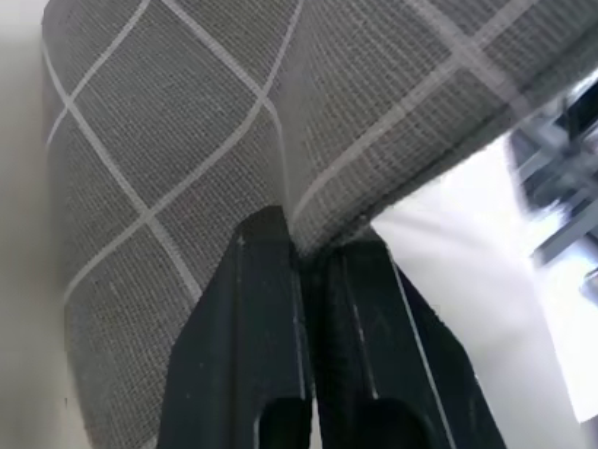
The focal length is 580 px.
depth of the surface at (x=422, y=111)
A rough figure will do.

7 cm

Find the depth of the surface at (x=387, y=268). A rough figure will do.

7 cm

What's the distance to the surface at (x=255, y=162) from the camera position? A rough figure will do.

11 cm

Depth reading at the surface at (x=484, y=66)? A rough figure will do.

7 cm

Between the surface at (x=498, y=76) and the surface at (x=113, y=111), which is further from where the shot was taken?

The surface at (x=113, y=111)

What distance is the surface at (x=94, y=171) from the camera at? A rough figure will do.

13 cm

